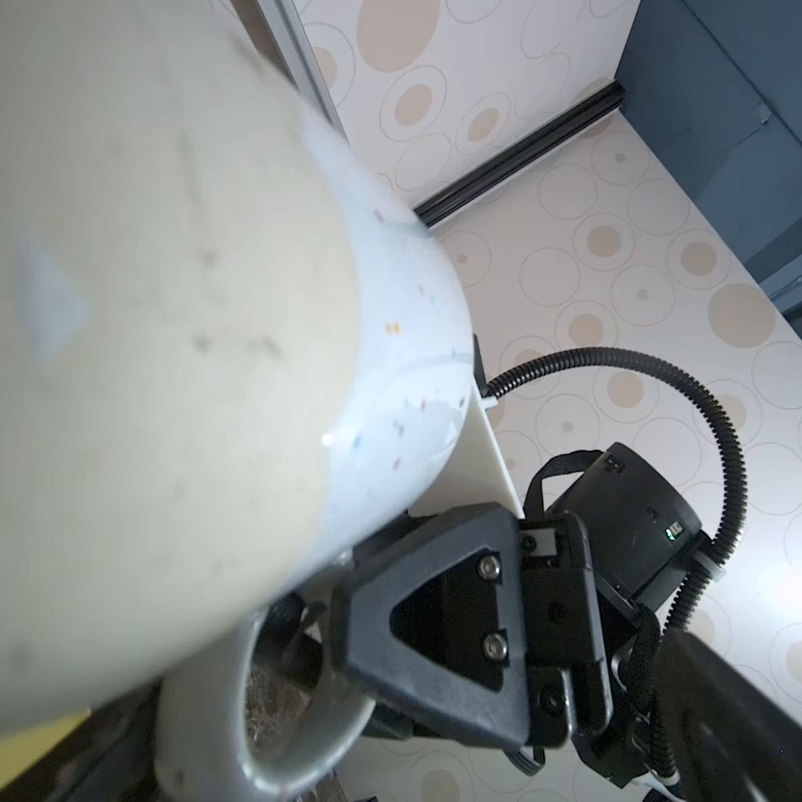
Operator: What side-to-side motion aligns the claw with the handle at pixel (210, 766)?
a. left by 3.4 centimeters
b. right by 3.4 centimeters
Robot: a. left by 3.4 centimeters
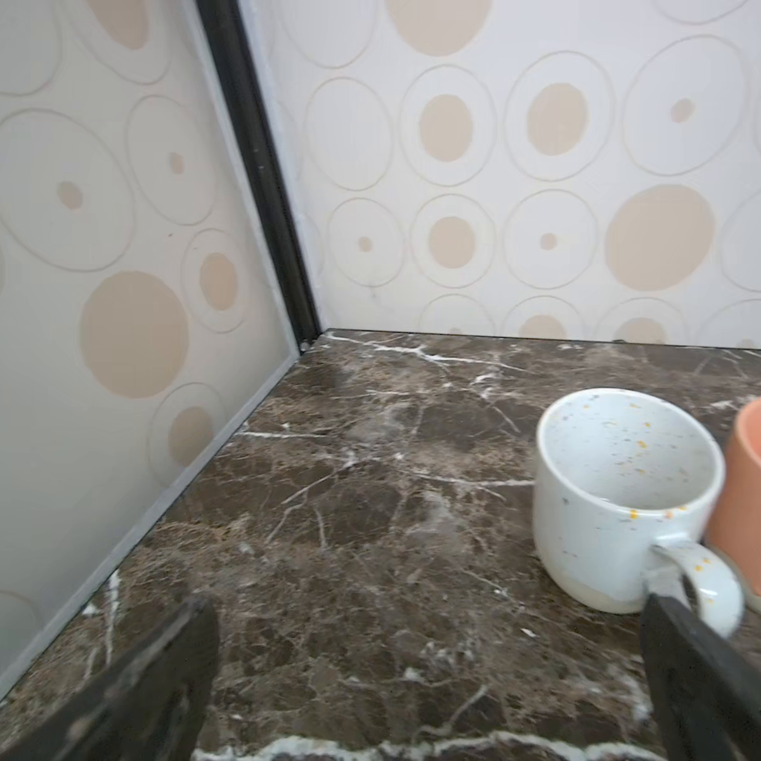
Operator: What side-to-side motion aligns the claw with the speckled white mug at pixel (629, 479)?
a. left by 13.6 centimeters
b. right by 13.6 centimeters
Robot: b. right by 13.6 centimeters
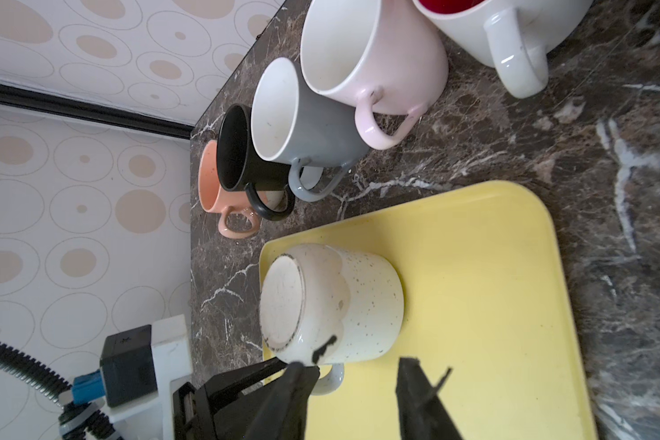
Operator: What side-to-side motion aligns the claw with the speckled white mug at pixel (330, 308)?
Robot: left by 1.3 centimeters
